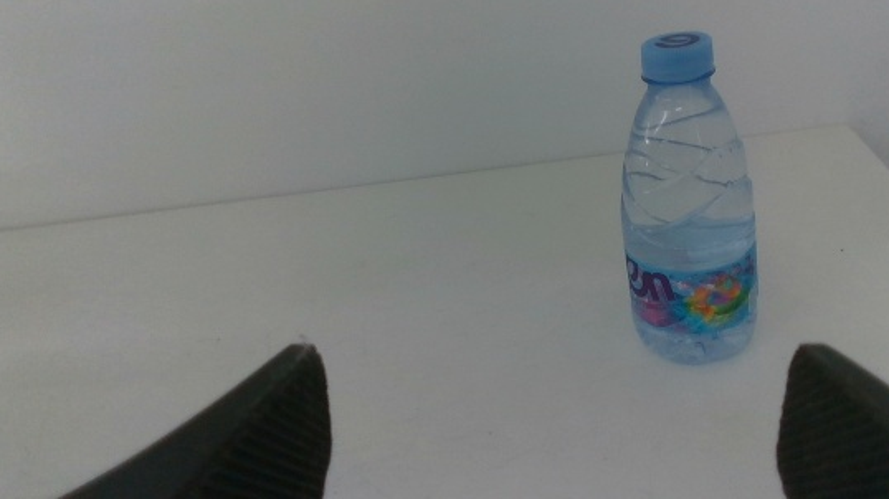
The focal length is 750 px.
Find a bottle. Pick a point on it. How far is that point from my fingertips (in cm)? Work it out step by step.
Where the fingertips would meet: at (557, 399), depth ≈ 11.9 cm
Bottle: at (686, 182), depth ≈ 32.8 cm
Forward = object depth - fingertip depth = 32.8 - 11.9 = 20.9 cm
Right of the fingertips ≈ 6.8 cm
Down from the fingertips ≈ -3.9 cm
Distance = √(forward² + right² + down²) = √(20.9² + 6.8² + (-3.9)²) = 22.3 cm
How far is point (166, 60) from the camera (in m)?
0.615
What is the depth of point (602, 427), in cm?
35.3
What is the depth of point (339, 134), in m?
0.637
